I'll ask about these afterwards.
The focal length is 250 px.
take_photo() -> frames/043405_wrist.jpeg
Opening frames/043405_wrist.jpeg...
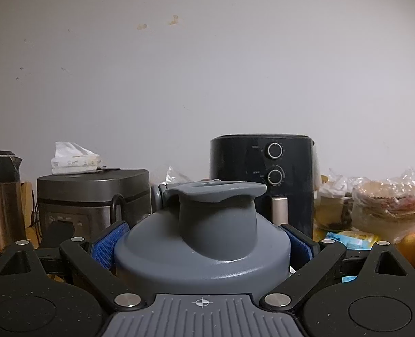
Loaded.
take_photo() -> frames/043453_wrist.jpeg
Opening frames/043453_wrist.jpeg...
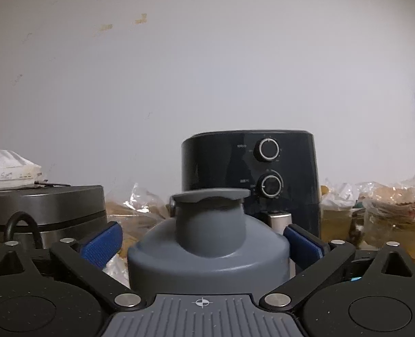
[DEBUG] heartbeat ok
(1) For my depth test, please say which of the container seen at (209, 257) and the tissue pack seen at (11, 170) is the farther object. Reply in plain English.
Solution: Of the container seen at (209, 257) and the tissue pack seen at (11, 170), the camera is farther from the tissue pack.
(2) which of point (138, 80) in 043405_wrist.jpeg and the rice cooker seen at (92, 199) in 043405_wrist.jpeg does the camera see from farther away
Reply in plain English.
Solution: Of point (138, 80) in 043405_wrist.jpeg and the rice cooker seen at (92, 199) in 043405_wrist.jpeg, the more remote from the camera is point (138, 80) in 043405_wrist.jpeg.
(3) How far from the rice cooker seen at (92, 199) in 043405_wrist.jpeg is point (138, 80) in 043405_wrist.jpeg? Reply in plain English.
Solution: distance from point (138, 80) in 043405_wrist.jpeg to the rice cooker seen at (92, 199) in 043405_wrist.jpeg is roughly 66.2 cm
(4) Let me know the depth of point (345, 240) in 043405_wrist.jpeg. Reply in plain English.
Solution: From where the picture was taken, point (345, 240) in 043405_wrist.jpeg is about 51.4 cm away.
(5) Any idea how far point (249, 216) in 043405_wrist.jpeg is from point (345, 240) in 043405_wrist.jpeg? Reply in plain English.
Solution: The distance of point (249, 216) in 043405_wrist.jpeg from point (345, 240) in 043405_wrist.jpeg is about 53.8 cm.
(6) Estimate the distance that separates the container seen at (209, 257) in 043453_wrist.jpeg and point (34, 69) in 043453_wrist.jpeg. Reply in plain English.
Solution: The container seen at (209, 257) in 043453_wrist.jpeg and point (34, 69) in 043453_wrist.jpeg sit about 106.1 cm from each other.
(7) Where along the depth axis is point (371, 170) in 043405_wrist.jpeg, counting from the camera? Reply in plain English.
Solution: Point (371, 170) in 043405_wrist.jpeg sits 102.8 cm from the camera.
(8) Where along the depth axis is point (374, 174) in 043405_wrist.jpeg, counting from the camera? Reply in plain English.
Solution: The range from the camera to point (374, 174) in 043405_wrist.jpeg is 103.0 cm.
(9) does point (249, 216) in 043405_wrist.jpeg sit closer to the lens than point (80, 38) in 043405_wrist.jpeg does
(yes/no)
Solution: yes
